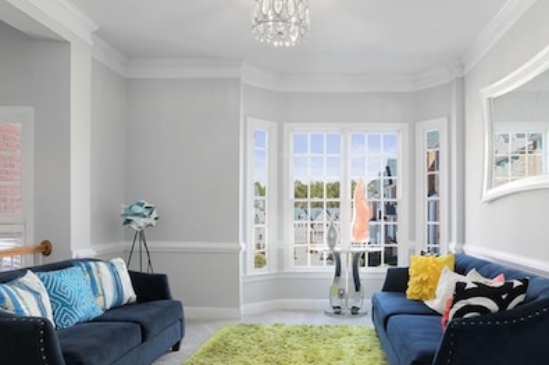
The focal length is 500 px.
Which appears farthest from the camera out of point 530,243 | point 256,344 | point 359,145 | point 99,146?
point 359,145

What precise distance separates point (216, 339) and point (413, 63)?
11.2 feet

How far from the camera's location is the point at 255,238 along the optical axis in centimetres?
573

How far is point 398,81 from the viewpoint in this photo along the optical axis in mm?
5773

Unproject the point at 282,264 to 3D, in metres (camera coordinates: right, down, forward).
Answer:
(0.11, 0.97, 5.83)

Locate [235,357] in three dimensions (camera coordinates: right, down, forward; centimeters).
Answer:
(-30, 136, 381)

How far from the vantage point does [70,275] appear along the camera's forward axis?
3441 millimetres

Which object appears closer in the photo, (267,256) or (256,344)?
(256,344)

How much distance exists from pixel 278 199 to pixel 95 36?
2.50m

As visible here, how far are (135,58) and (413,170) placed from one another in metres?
3.30

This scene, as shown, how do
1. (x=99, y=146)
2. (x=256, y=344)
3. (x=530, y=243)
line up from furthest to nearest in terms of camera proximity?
(x=99, y=146) → (x=256, y=344) → (x=530, y=243)

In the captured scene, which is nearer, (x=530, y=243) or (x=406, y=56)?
(x=530, y=243)

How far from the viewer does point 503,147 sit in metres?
3.77

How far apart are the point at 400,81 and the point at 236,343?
3487 mm

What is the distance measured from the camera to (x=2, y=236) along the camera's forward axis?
14.4 ft

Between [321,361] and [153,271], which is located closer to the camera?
[321,361]

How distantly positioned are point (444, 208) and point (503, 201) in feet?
4.99

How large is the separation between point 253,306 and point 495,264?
2.88 meters

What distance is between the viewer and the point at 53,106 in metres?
4.28

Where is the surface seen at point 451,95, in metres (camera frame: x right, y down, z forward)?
(1.90, -0.94, 5.29)

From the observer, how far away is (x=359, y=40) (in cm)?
464

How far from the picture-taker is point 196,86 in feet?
18.1

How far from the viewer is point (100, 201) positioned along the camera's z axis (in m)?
4.91
